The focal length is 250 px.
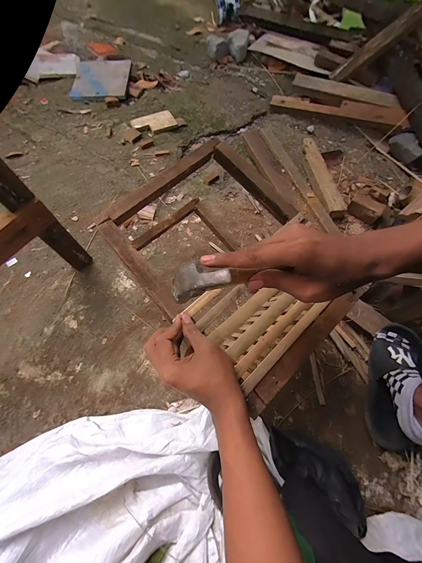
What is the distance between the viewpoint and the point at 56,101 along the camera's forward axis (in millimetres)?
1067

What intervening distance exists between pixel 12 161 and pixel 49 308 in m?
0.699

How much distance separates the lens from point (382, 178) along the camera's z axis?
90.9 cm

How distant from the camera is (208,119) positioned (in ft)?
3.432

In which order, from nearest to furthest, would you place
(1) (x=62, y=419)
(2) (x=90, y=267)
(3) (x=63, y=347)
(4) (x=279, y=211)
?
1. (4) (x=279, y=211)
2. (1) (x=62, y=419)
3. (3) (x=63, y=347)
4. (2) (x=90, y=267)

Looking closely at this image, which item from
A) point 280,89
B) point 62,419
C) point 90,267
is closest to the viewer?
point 62,419

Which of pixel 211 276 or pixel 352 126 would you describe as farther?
pixel 352 126

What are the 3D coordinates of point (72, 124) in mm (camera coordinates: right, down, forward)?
(-571, -648, 1026)

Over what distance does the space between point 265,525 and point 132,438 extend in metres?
0.370

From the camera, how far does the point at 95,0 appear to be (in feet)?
4.913

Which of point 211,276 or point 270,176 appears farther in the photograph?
point 270,176

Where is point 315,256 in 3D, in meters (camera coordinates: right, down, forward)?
(0.094, -0.023, 0.224)

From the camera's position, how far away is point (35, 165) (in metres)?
0.938

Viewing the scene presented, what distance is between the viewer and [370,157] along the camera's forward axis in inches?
37.77

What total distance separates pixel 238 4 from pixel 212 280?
1.670m

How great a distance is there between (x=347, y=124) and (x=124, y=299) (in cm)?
109.8

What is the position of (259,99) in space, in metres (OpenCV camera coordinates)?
(0.210, -0.792, 1.080)

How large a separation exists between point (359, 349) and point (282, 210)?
0.467 metres

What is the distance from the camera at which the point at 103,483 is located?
45.5 centimetres

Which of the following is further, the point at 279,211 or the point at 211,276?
the point at 279,211

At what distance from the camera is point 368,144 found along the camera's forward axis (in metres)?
0.997

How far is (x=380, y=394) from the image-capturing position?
1.898 feet

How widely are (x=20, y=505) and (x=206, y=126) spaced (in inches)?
48.42
